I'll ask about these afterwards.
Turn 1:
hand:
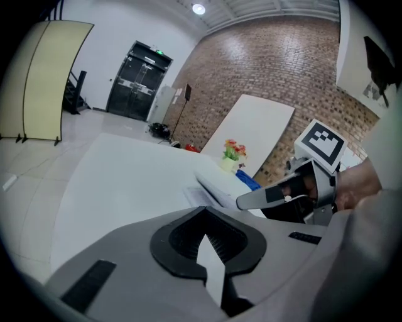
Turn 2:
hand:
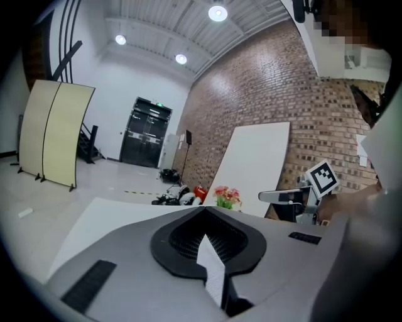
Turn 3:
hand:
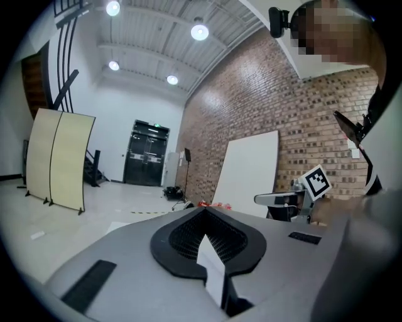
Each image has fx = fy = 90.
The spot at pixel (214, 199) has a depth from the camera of 151 centimetres.
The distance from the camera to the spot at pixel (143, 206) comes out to 217 centimetres.
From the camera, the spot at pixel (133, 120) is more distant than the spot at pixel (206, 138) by 147 centimetres.
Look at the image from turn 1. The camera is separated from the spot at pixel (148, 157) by 31 centimetres.
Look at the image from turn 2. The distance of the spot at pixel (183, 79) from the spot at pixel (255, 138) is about 594 centimetres.
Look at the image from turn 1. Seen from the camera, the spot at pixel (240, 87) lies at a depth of 148 centimetres.
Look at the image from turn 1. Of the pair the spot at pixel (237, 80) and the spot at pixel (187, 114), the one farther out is the spot at pixel (187, 114).
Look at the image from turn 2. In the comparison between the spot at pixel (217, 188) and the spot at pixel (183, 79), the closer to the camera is the spot at pixel (217, 188).
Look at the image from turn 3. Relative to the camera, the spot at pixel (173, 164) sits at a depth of 433 centimetres.
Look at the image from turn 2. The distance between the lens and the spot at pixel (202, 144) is 251 centimetres.
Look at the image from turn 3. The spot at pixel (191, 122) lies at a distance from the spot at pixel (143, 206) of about 348 centimetres.
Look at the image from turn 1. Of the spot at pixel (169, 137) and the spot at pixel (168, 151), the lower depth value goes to the spot at pixel (168, 151).
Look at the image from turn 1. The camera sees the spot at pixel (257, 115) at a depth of 116 centimetres.
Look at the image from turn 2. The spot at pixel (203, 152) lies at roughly 239 centimetres from the camera.
